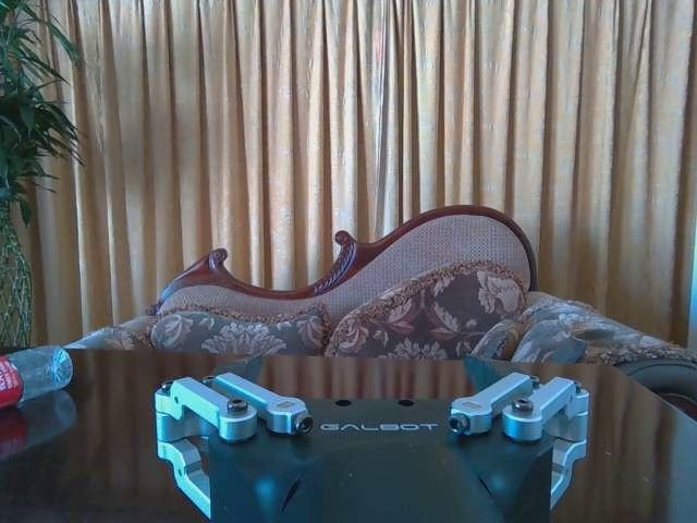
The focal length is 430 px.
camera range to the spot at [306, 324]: 1.7 m
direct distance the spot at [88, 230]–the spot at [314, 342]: 1.7 m
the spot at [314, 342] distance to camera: 1.6 m
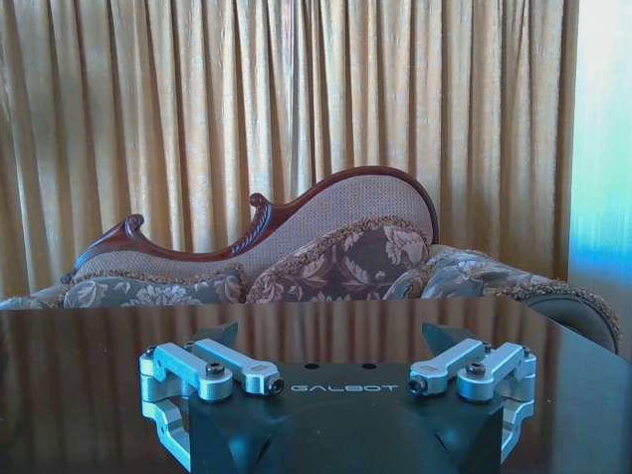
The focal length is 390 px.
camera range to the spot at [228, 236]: 2.3 m
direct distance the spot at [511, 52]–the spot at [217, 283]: 2.1 m
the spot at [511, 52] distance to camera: 2.3 m
